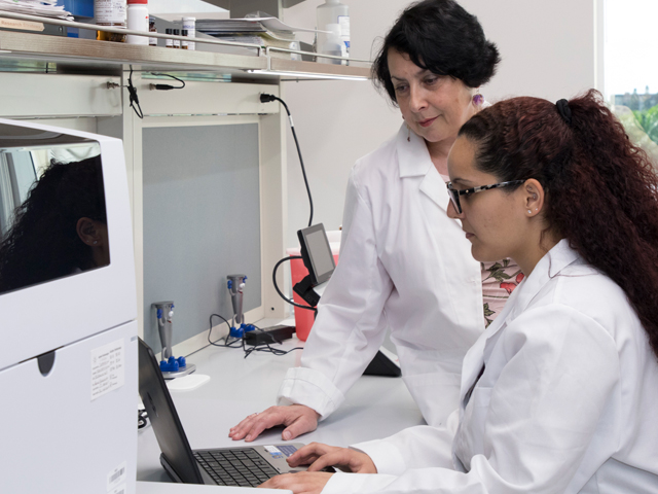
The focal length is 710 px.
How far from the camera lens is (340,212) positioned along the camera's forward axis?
128 inches

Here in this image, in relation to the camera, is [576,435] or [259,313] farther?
[259,313]

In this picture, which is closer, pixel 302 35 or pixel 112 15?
pixel 112 15

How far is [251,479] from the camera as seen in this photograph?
1133mm

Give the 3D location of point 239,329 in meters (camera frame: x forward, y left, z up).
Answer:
(2.14, 0.27, -0.25)

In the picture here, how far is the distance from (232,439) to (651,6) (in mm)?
2916

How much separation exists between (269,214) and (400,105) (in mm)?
990

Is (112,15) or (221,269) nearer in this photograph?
(112,15)

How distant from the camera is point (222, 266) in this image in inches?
84.6

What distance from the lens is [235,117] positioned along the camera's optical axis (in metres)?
2.18

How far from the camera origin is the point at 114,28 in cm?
110

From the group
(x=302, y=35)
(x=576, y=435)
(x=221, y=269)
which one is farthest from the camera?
(x=302, y=35)

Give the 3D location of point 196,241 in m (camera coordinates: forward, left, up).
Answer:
(2.00, 0.37, 0.02)

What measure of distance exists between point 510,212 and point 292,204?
2297 millimetres

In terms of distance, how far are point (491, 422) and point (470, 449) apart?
6.0 inches

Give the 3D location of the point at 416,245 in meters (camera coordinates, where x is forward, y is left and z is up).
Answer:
(1.46, -0.18, 0.00)

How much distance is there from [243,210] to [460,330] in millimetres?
1040

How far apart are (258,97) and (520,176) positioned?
1379 mm

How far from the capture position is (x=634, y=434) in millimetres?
912

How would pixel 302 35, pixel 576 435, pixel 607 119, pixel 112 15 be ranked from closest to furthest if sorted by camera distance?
pixel 576 435 < pixel 607 119 < pixel 112 15 < pixel 302 35

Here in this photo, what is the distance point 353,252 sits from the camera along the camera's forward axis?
59.3 inches

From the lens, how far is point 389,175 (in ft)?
5.00

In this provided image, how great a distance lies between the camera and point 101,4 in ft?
4.09
